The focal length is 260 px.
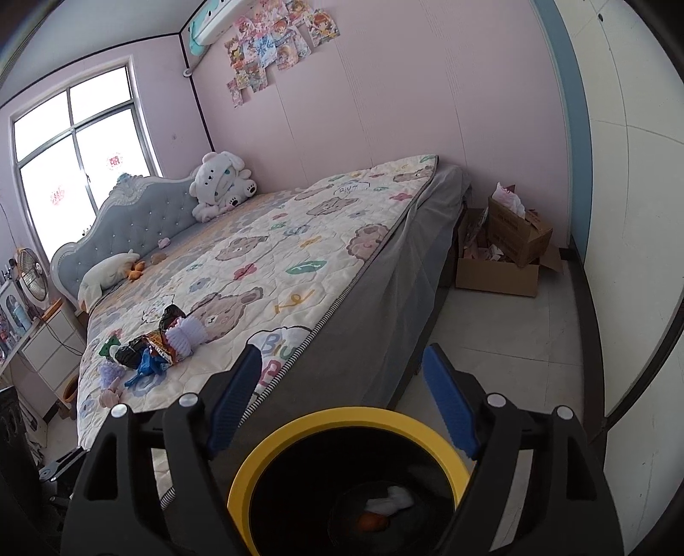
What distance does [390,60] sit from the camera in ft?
3.58

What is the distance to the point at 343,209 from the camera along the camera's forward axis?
99.2 cm

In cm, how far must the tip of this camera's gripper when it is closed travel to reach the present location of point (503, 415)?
8.2

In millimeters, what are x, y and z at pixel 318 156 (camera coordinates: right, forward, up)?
(-187, 1772, 883)

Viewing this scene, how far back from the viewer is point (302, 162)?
73.90 inches

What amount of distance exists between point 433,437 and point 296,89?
2.02m

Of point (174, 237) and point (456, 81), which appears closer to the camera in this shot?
point (456, 81)

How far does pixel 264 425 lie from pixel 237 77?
245.4 cm

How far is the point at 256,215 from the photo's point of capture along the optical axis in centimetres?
159.0

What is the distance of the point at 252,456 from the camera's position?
0.26 metres

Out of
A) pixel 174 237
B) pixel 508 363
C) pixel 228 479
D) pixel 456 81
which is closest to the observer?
pixel 228 479

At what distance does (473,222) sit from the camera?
1300 mm

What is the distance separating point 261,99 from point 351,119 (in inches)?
33.71

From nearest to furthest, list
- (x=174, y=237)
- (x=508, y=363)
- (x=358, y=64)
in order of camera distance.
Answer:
1. (x=508, y=363)
2. (x=358, y=64)
3. (x=174, y=237)

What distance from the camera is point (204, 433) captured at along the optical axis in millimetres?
64

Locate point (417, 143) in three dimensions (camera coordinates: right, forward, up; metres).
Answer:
(0.429, 1.341, 0.781)

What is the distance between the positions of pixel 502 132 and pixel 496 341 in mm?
1027

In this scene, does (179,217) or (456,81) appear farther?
(179,217)

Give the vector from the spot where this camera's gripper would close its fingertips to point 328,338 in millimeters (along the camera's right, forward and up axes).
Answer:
(-28, 323, -70)

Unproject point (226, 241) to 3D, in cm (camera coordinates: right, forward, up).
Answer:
(-54.1, 112.5, 16.8)

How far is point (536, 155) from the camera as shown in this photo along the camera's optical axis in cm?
96.9

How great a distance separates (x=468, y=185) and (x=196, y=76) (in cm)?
286.0

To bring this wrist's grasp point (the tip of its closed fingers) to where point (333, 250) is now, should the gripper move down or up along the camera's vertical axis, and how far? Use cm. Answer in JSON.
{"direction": "up", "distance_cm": 10.4}

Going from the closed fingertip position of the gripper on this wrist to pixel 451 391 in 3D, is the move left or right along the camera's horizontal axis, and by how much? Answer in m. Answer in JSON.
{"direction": "right", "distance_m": 0.039}

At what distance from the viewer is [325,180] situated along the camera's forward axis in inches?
67.17

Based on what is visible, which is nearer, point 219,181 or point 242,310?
point 242,310

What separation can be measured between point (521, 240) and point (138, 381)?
140.9 centimetres
